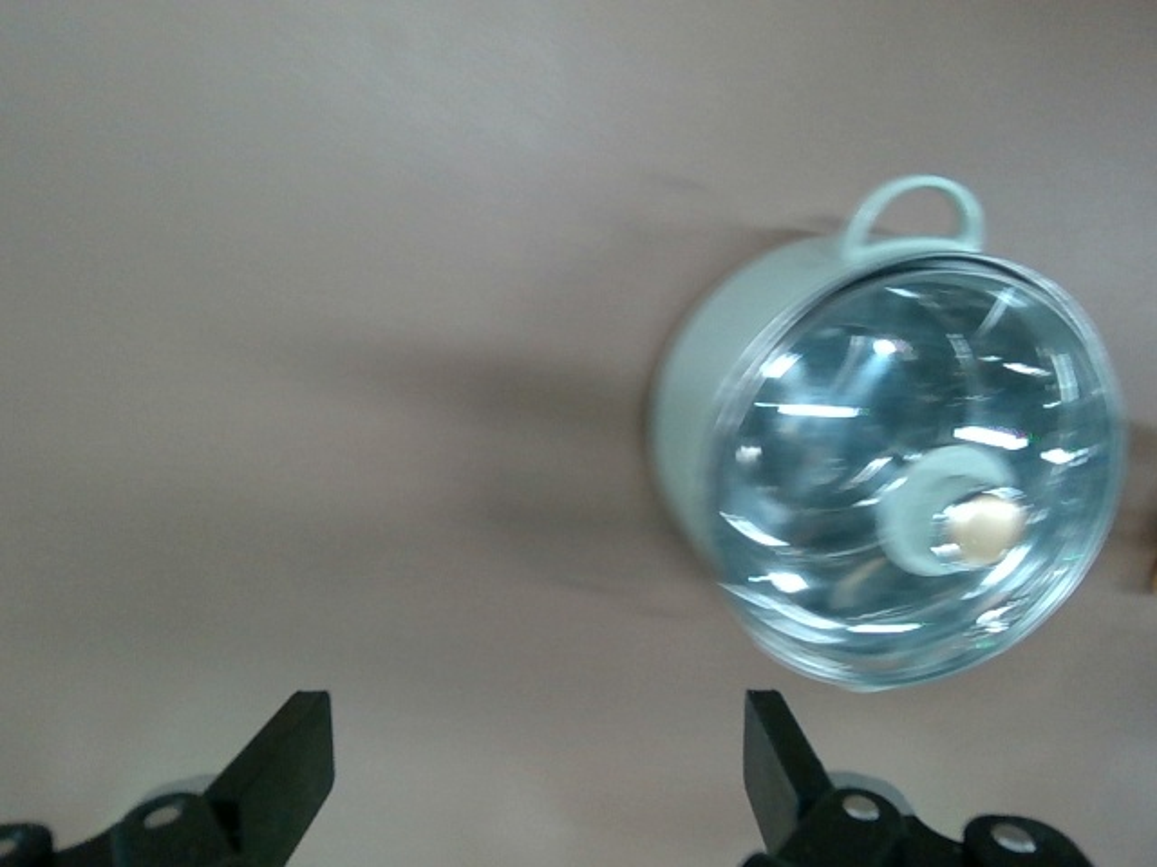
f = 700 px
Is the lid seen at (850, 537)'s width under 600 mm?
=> yes
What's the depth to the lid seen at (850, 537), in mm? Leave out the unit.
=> 404
